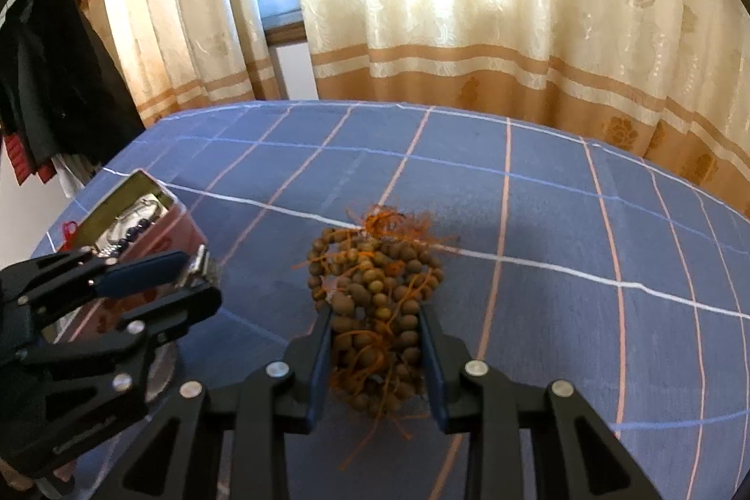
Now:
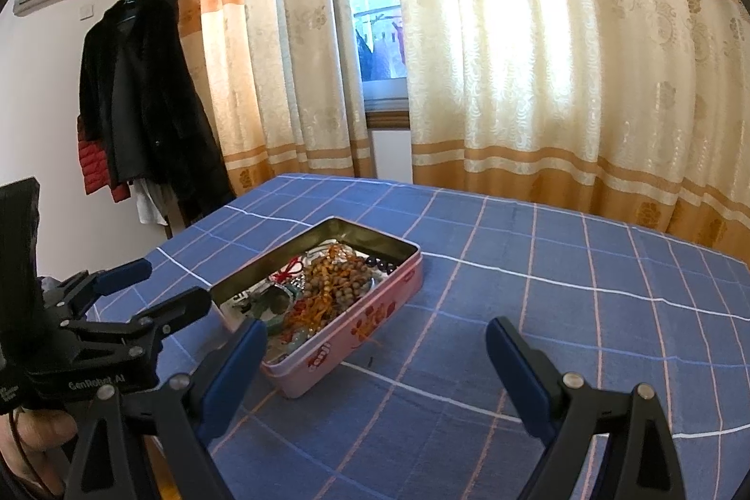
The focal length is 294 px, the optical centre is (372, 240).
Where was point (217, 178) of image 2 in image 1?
[128, 132]
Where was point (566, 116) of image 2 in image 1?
[505, 6]
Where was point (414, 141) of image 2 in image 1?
[312, 50]
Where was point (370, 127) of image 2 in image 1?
[273, 44]
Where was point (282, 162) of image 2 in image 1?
[189, 100]
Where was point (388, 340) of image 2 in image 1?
hidden
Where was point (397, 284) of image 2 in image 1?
hidden
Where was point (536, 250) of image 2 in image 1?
[402, 177]
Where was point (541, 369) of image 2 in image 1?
on the gripper
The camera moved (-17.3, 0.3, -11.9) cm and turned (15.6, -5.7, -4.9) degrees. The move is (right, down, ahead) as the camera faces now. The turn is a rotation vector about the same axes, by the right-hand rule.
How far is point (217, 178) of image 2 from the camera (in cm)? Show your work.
Match in image 1: (128, 132)
Lens distortion: too large to triangulate
Estimated depth ≈ 108.2 cm
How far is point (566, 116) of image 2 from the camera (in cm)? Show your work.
Match in image 1: (505, 6)
Lens distortion: too large to triangulate
Estimated depth ≈ 63.0 cm
